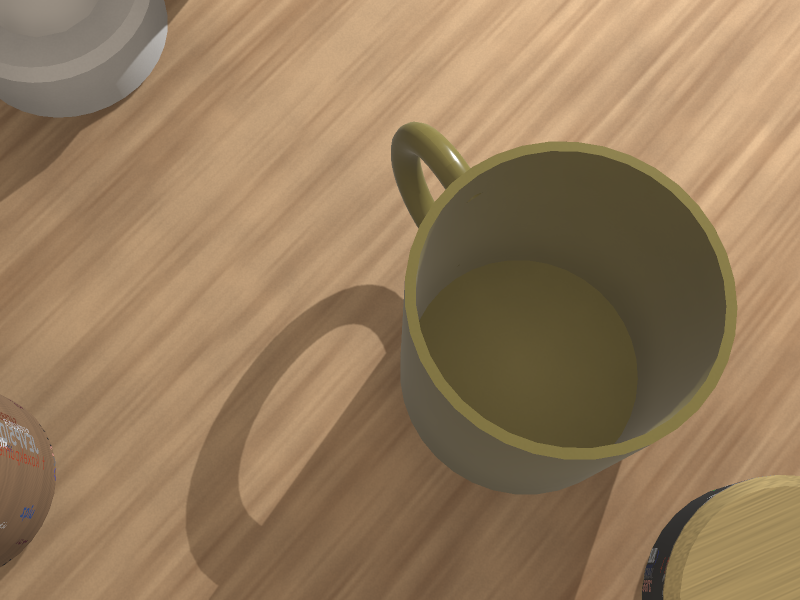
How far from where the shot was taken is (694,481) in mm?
338

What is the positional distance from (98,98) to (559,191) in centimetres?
18.7

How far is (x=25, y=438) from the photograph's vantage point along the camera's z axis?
1.010 feet

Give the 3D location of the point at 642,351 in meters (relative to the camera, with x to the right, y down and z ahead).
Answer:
(0.087, 0.018, 0.338)

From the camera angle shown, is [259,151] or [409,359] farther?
[259,151]

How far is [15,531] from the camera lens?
1.005 ft

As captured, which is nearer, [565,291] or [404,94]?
[565,291]

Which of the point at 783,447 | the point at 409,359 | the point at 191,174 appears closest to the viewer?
the point at 409,359

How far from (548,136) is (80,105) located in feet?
0.60

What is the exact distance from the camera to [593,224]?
31.1cm

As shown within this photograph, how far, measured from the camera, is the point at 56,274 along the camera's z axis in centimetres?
35.8

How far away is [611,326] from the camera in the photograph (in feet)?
1.15

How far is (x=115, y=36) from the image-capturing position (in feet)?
1.15

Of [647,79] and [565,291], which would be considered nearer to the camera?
[565,291]

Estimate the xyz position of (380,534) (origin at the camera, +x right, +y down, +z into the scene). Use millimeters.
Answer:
(-7, 83, 332)

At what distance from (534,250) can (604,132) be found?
67 millimetres

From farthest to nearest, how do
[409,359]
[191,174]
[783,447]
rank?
[191,174] > [783,447] > [409,359]

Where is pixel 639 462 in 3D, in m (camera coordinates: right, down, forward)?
(0.086, 0.059, 0.340)

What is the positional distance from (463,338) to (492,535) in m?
0.07

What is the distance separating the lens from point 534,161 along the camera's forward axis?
10.72 inches

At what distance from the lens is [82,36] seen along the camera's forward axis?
0.35 metres

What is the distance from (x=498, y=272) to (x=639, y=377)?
0.06 m

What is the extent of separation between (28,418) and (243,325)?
0.266 ft
